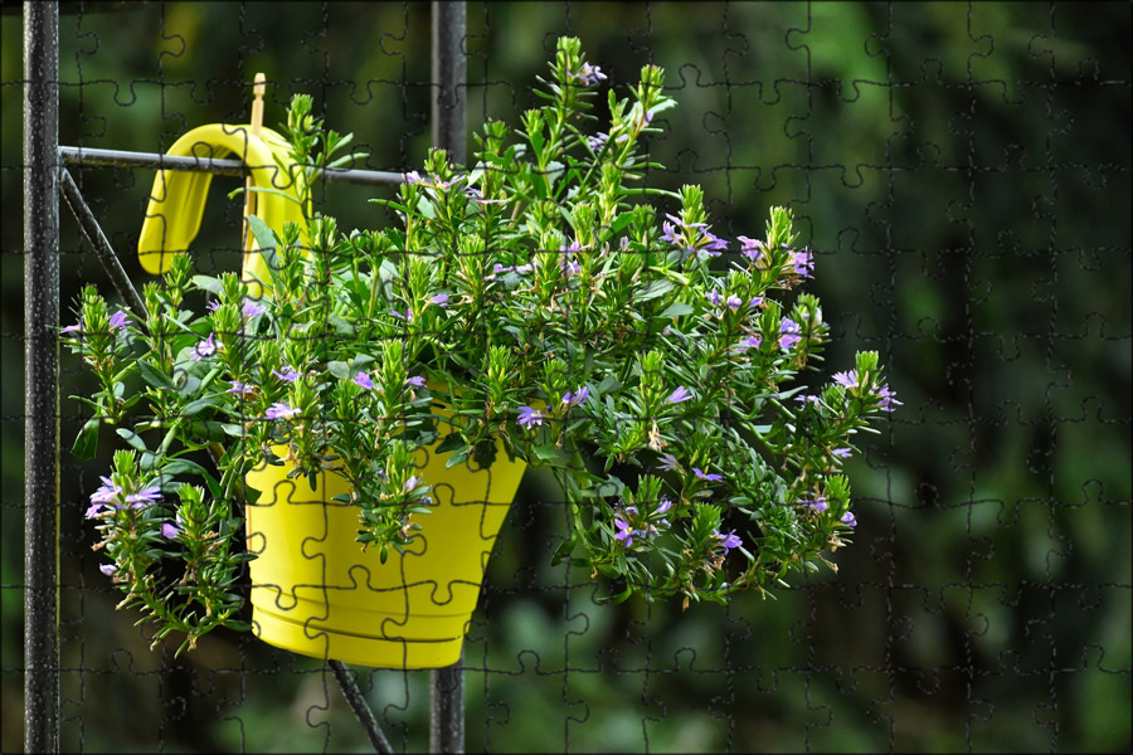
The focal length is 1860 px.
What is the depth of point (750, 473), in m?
1.029
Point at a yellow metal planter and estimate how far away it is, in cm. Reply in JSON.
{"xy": [363, 587], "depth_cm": 100.4}
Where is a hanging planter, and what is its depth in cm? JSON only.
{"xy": [473, 390], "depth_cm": 96.8}
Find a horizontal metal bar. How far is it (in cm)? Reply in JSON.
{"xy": [208, 166], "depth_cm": 106.0}
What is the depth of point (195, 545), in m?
0.970
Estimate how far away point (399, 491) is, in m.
0.943
